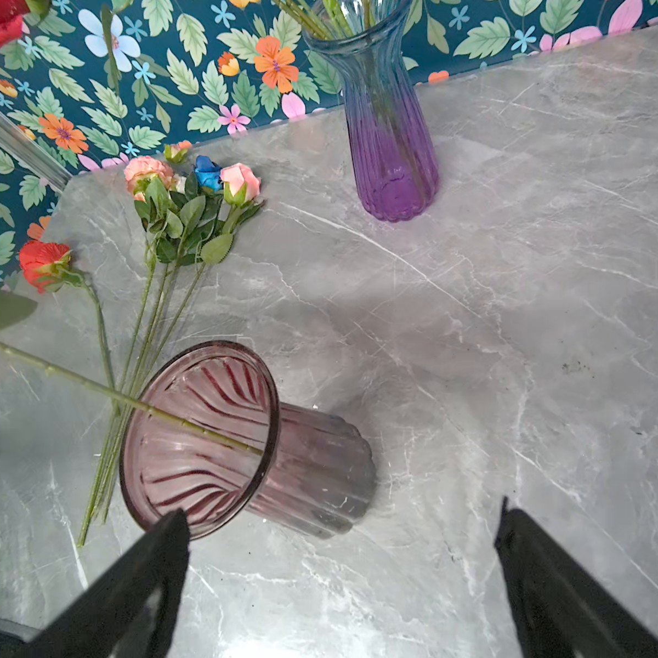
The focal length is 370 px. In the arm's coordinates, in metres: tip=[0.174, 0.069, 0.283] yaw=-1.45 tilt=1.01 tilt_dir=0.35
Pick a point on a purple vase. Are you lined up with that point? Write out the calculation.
Purple vase: at (391, 149)
Going straight down, the gripper lands at: (445, 532)
Gap right in the image ≈ 0.002 m
Gap up in the image ≈ 0.338 m
Image right, in the arm's axes = (cos(yaw), sin(yaw)) = (cos(-1.45), sin(-1.45)) = (0.121, -0.993)
Image up, in the arm's axes = (-sin(yaw), cos(yaw)) = (0.993, 0.121)
Move = gap right × image right + gap up × image up = 0.002 × (0.121, -0.993) + 0.338 × (0.993, 0.121) = (0.336, 0.039) m
New position = tip + move = (0.174, 0.069) + (0.336, 0.039) = (0.510, 0.108) m
Length of the move = √(0.336² + 0.039²) = 0.338 m
Lined up (within 0.02 m)? 0.338 ≥ 0.02, so no
